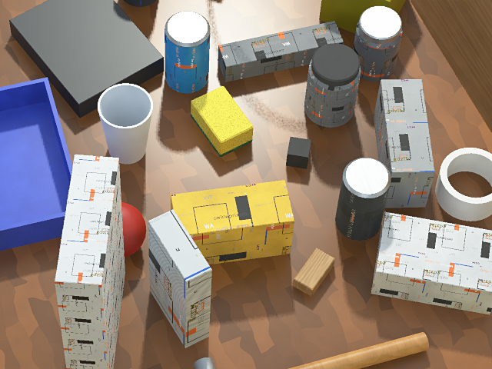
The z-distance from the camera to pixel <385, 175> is 2.06 m.
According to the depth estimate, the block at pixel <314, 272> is 2.09 m from the camera.
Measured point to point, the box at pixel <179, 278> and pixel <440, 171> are 0.46 m apart.
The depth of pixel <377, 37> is 2.21 m.
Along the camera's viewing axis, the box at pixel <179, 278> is 1.91 m out.
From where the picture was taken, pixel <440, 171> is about 2.16 m away.
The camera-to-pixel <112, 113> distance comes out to 2.18 m.
